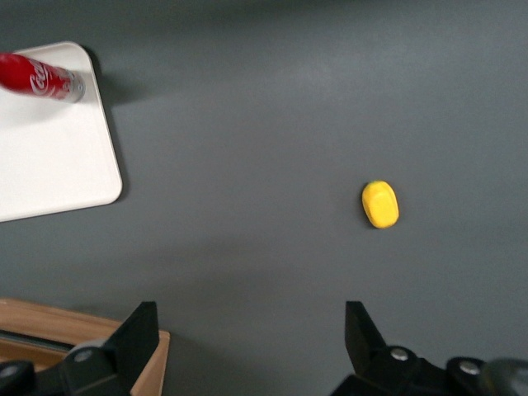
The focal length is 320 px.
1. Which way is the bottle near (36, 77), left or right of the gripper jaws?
That's left.
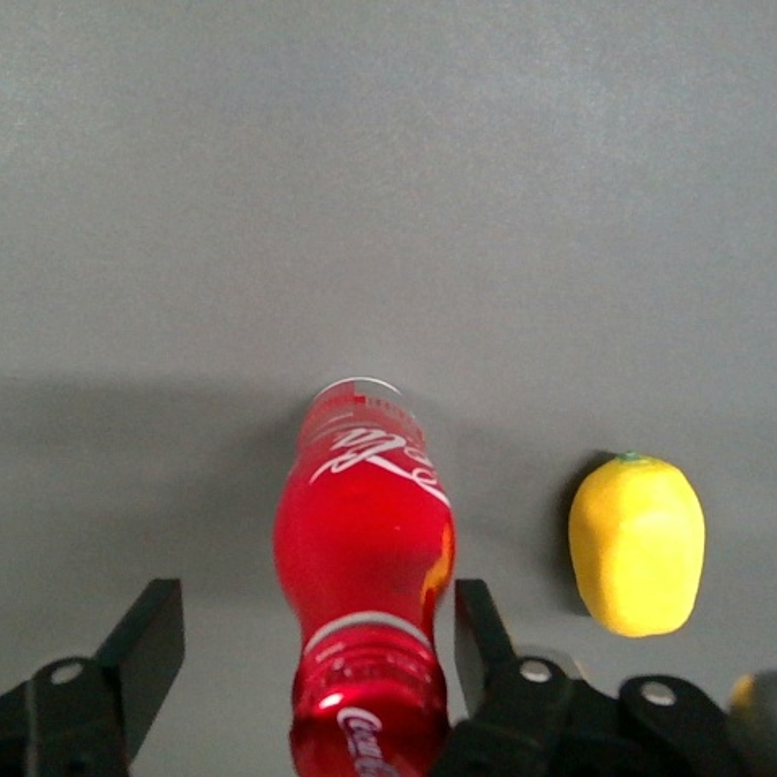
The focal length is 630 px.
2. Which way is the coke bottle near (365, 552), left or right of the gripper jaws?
That's right.
